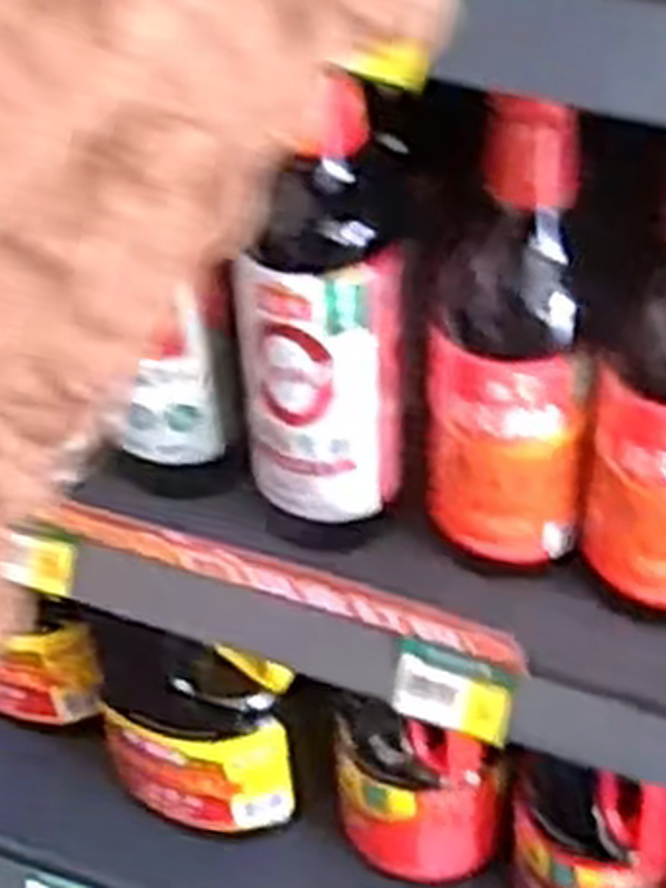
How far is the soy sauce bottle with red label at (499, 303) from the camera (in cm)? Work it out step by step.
Edges: (508, 95), (508, 565)
True size ≈ 18.2 cm
Size in the image = 565 − 95 = 470 px
Focal length ≈ 1440 px
Depth = focal length × true size / size in the image = 1440 × 18.2 / 470 = 55.8 cm
